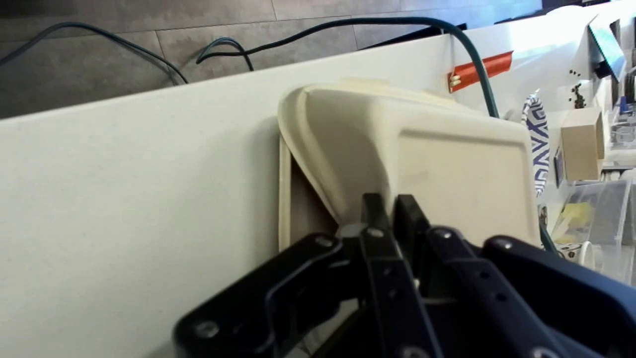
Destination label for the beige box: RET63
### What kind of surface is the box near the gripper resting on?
It is resting on a smooth white tabletop or counter.

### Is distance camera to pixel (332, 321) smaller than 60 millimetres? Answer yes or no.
No

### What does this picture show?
A black robotic gripper is at the flexible lid of a beige box on a white surface, with a dark cable and assorted items nearby.

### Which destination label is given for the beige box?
The destination label for the beige box is RET63.

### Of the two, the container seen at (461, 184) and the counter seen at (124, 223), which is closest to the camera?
counter

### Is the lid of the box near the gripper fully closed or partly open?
Partly open

